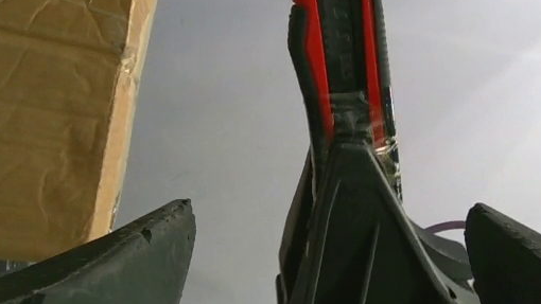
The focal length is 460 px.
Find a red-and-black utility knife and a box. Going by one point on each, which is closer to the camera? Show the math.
Red-and-black utility knife: at (335, 28), depth ≈ 14.4 cm
Box: at (7, 175), depth ≈ 27.4 cm
Compare the depths: 14.4 < 27.4
Closer to the camera: red-and-black utility knife
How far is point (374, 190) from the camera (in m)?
0.162
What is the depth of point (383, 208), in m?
0.166
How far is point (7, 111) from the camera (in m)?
0.273
